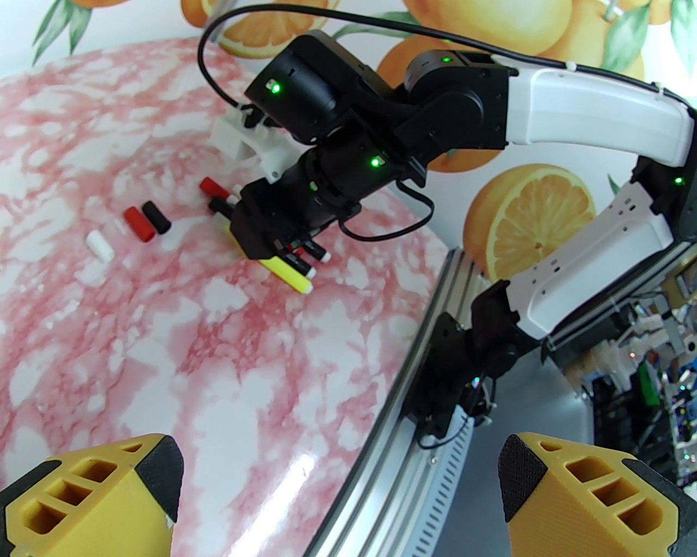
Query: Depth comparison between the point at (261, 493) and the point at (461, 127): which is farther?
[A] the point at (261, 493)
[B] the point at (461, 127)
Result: A
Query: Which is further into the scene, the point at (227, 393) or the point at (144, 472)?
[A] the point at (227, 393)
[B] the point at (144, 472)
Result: A
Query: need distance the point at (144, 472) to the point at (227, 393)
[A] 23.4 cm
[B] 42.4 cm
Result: A
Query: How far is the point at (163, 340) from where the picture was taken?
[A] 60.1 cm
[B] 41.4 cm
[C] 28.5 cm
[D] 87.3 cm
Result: C
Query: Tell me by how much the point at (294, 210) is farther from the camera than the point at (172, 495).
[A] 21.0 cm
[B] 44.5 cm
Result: A
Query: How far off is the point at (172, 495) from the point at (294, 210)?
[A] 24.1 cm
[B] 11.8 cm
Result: A
